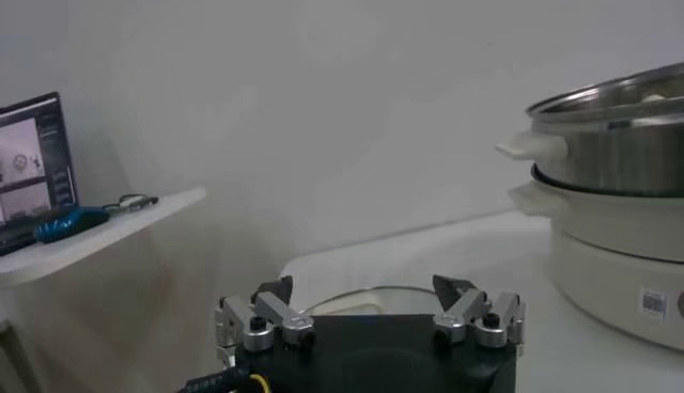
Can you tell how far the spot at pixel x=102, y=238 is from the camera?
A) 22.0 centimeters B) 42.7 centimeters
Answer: B
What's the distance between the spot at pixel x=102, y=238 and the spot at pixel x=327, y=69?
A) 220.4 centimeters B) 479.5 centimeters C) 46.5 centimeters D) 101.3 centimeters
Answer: C
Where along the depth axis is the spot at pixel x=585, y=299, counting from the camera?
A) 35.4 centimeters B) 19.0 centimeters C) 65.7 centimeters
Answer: A
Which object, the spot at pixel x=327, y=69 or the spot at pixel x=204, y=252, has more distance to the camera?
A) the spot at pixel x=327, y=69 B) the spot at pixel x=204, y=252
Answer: B
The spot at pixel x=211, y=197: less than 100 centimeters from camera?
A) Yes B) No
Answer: A
